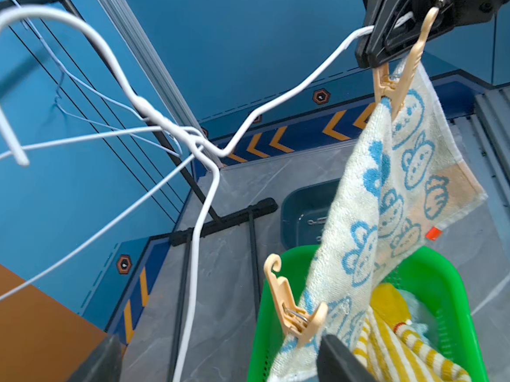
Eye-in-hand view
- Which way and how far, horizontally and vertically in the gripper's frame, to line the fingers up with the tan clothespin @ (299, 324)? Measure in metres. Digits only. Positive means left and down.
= (-0.049, 0.070)
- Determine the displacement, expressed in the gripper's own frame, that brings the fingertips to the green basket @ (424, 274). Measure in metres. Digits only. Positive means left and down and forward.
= (-0.291, 0.210, 0.260)
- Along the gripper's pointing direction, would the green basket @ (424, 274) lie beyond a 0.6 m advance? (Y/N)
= N
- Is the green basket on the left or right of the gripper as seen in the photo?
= right
